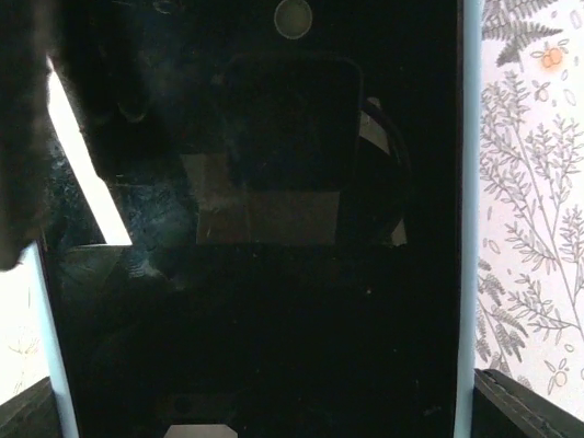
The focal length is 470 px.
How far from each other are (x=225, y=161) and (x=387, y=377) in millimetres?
49

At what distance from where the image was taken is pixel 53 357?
0.08 m

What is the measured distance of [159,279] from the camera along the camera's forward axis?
0.08 metres

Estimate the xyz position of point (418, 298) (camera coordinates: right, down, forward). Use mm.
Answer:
(22, 14, 84)

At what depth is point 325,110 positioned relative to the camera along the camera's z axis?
0.08 m

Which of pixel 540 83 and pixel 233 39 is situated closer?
pixel 233 39

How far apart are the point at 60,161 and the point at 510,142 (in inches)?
9.58

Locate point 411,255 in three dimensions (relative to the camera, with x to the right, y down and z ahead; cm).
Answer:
(2.1, 0.6, 8.3)

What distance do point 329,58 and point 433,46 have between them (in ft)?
0.05

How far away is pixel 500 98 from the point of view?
261 millimetres

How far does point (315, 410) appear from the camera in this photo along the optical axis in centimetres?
8.7

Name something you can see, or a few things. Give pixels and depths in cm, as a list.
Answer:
- phone (267,240): 8.4 cm

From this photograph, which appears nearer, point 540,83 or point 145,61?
point 145,61

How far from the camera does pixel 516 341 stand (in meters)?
0.26

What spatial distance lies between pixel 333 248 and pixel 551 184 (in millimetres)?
232

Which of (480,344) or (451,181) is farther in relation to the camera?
(480,344)

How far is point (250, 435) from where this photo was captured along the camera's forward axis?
8.7 cm

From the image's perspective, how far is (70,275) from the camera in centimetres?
7.9
